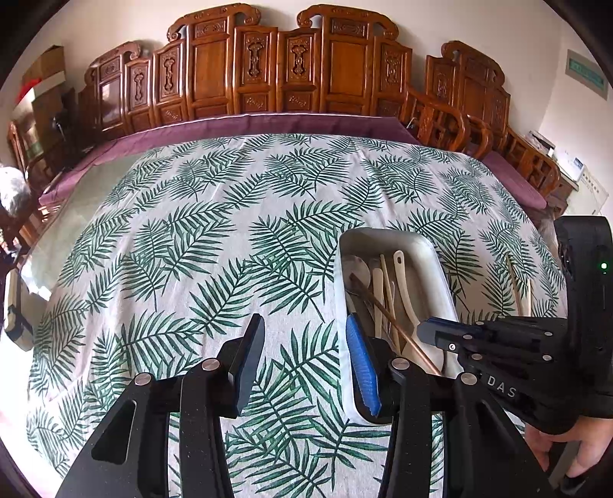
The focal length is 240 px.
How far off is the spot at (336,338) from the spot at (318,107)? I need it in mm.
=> Taking depth into account, the spot at (318,107) and the spot at (336,338) are 1160 millimeters apart.
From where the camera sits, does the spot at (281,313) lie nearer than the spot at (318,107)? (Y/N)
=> Y
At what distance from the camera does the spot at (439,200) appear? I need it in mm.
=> The photo places the spot at (439,200) at a depth of 414 millimeters.
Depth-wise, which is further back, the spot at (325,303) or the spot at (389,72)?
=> In terms of distance to the camera, between the spot at (325,303) and the spot at (389,72) the larger belongs to the spot at (389,72).
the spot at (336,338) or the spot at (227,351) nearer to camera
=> Comparing how far the spot at (336,338) and the spot at (227,351) are from the camera, the nearer is the spot at (227,351).
